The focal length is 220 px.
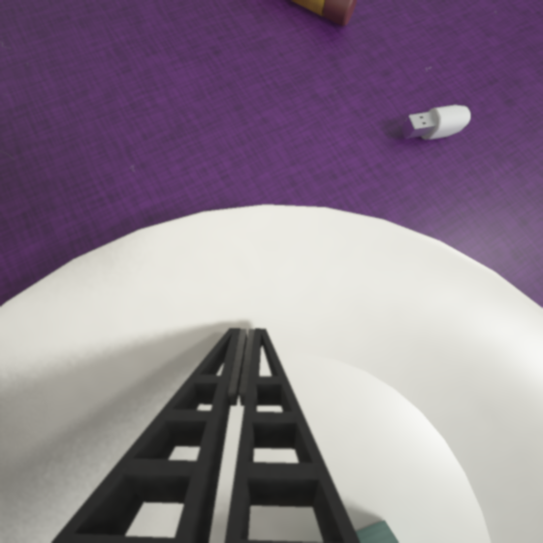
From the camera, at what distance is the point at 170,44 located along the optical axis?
12.2cm

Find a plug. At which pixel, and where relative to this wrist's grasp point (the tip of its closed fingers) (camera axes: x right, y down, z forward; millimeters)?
[436, 122], offset (89, -95, 29)

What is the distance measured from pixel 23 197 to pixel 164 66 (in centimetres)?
9.4

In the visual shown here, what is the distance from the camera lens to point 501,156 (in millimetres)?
120

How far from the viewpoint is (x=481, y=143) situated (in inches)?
4.75

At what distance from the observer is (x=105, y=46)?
0.119 meters

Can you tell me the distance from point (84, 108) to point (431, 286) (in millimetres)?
176

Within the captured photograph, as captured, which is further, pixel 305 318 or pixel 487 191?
pixel 487 191

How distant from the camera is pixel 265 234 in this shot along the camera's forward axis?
0.081 m

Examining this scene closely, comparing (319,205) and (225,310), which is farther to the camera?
(319,205)

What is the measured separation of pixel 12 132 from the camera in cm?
10.5

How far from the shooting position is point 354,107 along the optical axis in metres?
0.121

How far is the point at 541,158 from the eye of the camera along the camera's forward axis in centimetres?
12.1

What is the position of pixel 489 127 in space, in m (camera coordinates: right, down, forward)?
(0.120, -0.080, 0.124)

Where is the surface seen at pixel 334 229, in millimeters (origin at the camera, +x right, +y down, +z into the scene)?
(23, -15, 81)

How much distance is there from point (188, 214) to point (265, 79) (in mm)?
88

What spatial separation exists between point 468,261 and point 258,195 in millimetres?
87
